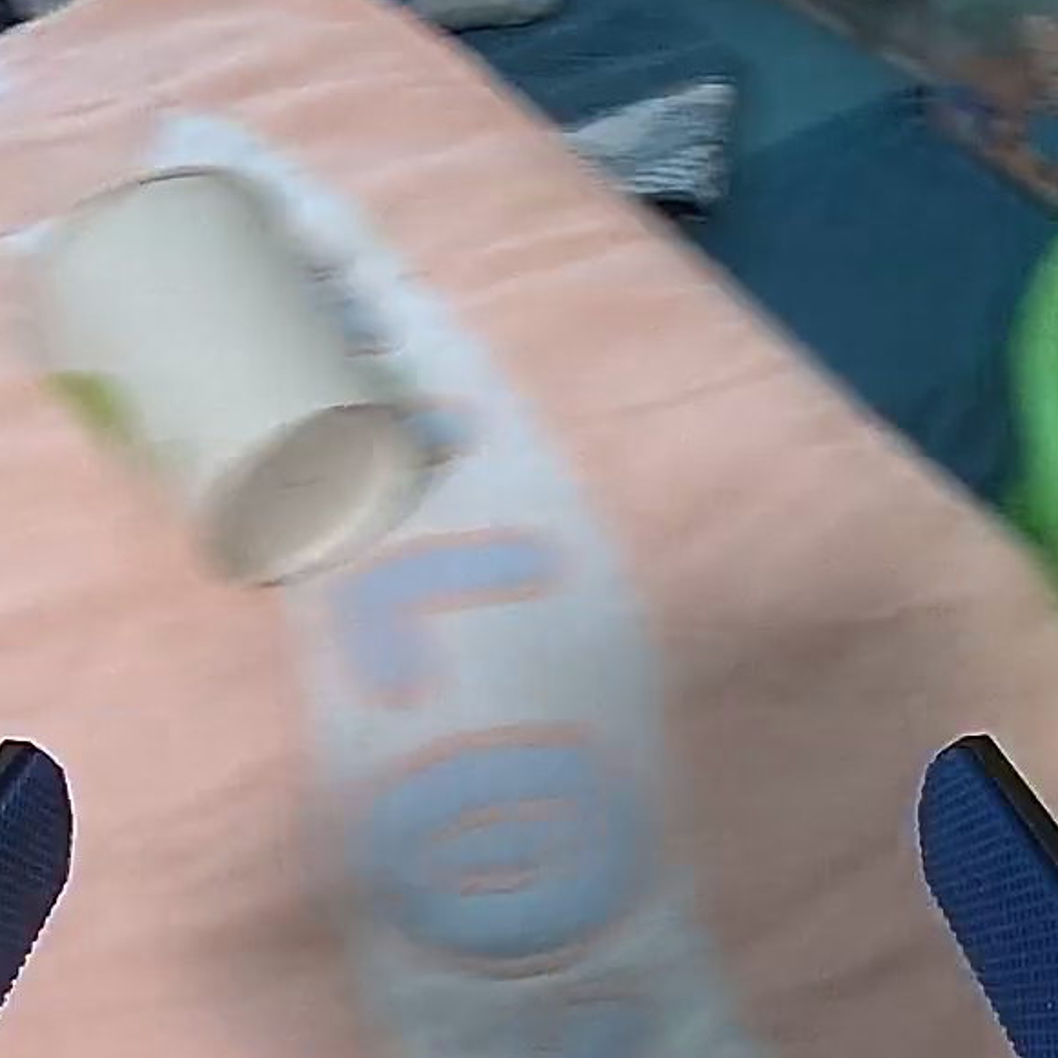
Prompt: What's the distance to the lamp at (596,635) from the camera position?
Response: can't see any lamp

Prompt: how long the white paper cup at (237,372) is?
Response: about 103 millimetres

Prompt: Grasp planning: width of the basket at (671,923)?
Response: no basket visible

